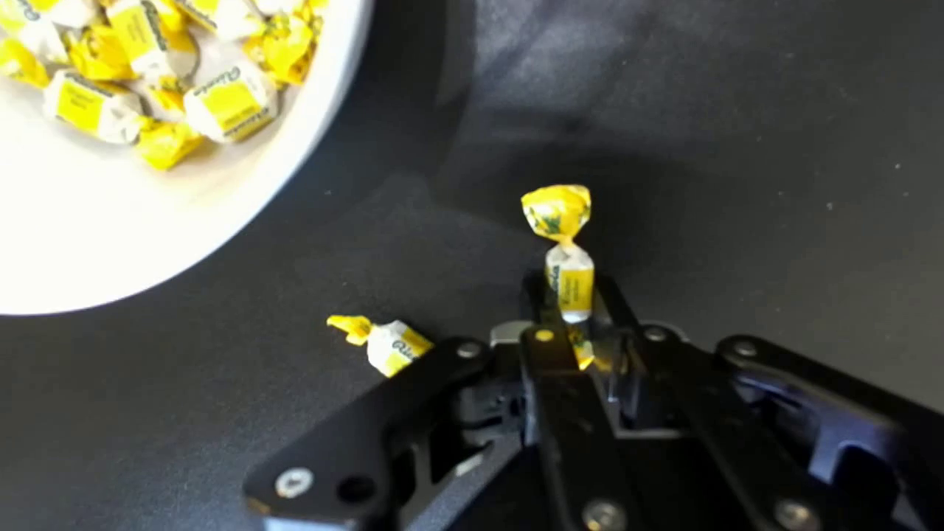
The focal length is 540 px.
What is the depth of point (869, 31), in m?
0.150
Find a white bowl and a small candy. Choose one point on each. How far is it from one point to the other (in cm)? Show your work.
White bowl: at (109, 223), depth ≈ 14.7 cm
Small candy: at (231, 105), depth ≈ 14.7 cm
Offset across the image ≈ 4.6 cm
Depth offset = 14.7 - 14.7 = 0.0 cm
Total distance = √(offset across the image² + depth offset²) = √(4.6² + 0.0²) = 4.6 cm
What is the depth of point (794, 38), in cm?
15.3
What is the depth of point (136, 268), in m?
0.108
